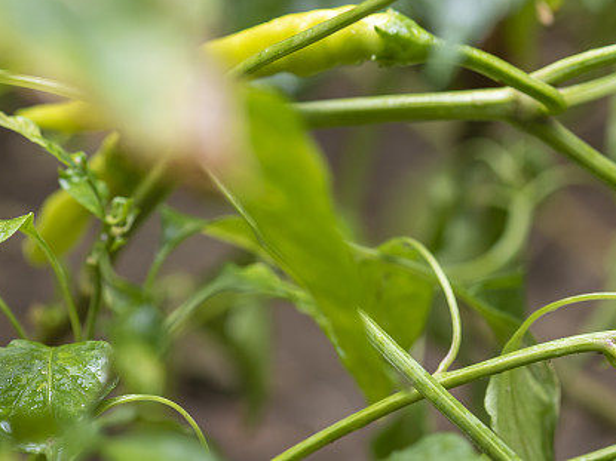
Let me know the depth of the green leaf at x=306, y=230.
Roughly 29.3 centimetres.

